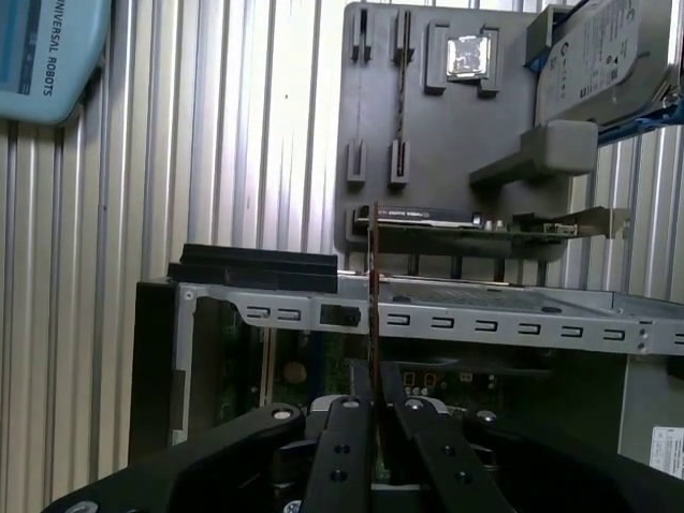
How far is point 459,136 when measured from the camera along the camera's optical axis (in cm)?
36.8

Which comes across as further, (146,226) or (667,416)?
(146,226)

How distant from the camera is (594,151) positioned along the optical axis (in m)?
0.235

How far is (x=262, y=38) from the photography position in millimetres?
369

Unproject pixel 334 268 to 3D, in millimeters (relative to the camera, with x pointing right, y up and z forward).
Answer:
(-4, -7, 236)

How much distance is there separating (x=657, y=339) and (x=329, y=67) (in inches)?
12.30

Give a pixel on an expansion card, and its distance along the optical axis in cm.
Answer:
[470,219], 30.0 cm

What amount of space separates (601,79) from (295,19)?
0.812 ft

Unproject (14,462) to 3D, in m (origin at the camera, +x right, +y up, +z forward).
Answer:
(-0.297, -0.187, 0.379)

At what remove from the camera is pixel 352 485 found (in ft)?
0.265

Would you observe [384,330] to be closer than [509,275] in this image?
Yes

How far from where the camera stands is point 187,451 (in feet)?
0.311

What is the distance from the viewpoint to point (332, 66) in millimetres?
371

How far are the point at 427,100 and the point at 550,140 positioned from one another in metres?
0.155

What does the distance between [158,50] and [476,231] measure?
0.308 m

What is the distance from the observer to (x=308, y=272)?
0.768 ft

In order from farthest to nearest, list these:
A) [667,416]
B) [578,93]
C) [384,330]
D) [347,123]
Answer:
1. [347,123]
2. [578,93]
3. [667,416]
4. [384,330]

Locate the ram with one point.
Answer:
[373, 290]

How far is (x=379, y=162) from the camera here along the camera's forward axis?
36.6 centimetres
